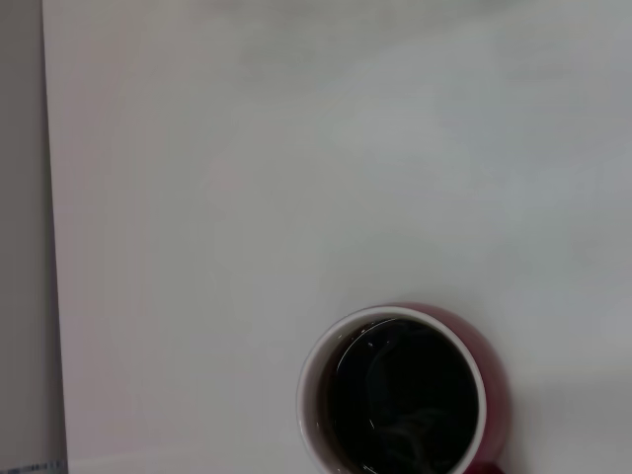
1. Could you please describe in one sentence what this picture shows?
A red cup with a white rim and inside, holding a dark liquid, stands on a smooth, pale surface seen from above.
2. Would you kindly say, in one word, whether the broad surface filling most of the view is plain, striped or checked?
Plain
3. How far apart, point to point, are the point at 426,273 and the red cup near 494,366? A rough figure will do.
The distance is about 6 cm.
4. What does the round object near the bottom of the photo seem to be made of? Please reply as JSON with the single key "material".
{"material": "ceramic"}
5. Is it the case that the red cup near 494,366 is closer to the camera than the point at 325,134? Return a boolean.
true
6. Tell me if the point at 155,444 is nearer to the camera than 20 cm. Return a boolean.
false
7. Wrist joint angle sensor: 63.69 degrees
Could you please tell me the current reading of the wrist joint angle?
63.69 degrees
